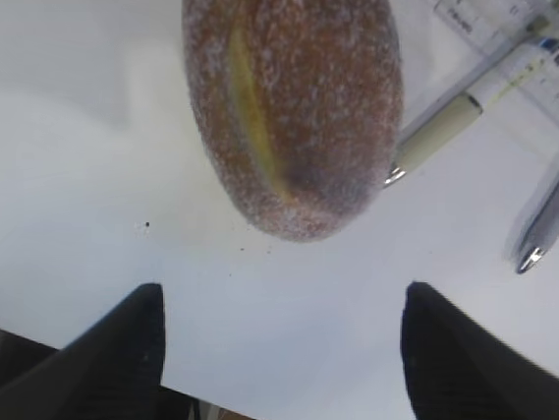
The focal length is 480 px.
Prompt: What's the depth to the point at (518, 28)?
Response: 19.2 centimeters.

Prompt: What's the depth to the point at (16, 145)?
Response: 17.4 centimeters.

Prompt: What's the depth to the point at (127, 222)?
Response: 19.4 centimeters.

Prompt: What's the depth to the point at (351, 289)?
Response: 22.8 centimeters.

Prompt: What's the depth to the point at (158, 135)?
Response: 18.2 centimeters.

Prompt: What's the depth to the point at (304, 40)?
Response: 11.8 centimeters.

